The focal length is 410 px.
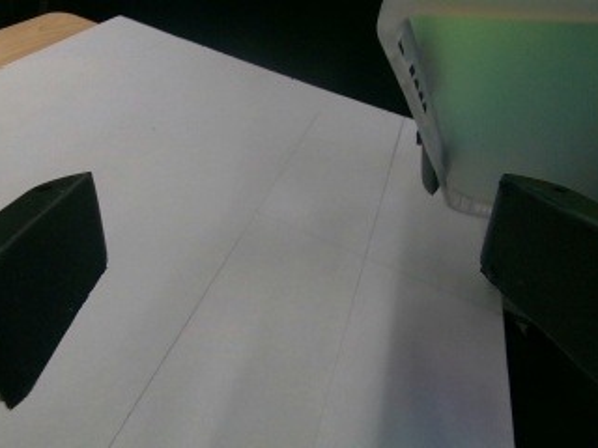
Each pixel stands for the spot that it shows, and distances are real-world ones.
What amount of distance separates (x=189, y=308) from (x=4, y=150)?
0.207 metres

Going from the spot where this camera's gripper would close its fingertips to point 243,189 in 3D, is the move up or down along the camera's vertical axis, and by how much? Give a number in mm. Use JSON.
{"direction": "up", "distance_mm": 25}

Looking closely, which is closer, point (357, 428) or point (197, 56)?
point (357, 428)

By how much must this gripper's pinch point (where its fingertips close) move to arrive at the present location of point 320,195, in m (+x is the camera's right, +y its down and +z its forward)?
(0.022, -0.021, 0.253)

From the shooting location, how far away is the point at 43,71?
1.288ft

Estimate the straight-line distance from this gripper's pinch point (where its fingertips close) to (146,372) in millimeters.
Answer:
159

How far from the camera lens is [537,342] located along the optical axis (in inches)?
11.79

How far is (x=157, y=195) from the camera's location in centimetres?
31.1

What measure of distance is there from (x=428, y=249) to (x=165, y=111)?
27.9cm

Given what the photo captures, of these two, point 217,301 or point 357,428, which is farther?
point 217,301

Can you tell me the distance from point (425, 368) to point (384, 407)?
4.2 centimetres

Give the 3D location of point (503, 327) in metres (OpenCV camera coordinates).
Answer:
(0.148, 0.075, 0.305)

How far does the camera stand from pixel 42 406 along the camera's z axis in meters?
0.190

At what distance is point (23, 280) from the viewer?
6.4 cm

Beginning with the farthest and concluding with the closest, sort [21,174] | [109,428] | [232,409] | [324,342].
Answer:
[21,174] > [324,342] > [232,409] > [109,428]

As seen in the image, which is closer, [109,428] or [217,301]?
[109,428]

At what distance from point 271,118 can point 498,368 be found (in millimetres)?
305

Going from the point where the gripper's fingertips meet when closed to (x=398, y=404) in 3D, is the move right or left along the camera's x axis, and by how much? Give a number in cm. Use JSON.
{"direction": "right", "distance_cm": 6.2}

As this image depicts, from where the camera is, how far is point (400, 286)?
0.308 m

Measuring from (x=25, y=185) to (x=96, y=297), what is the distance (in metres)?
0.117

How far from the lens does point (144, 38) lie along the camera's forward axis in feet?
1.629

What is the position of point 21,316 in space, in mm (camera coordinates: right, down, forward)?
(-46, 15, 63)

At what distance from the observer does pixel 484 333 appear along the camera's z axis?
0.297 metres

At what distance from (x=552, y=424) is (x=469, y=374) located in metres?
0.051

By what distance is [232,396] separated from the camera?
0.717 feet

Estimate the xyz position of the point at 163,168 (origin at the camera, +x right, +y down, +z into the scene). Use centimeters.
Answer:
(-11.5, -4.7, 33.5)

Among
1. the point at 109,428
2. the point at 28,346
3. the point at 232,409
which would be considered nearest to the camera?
the point at 28,346
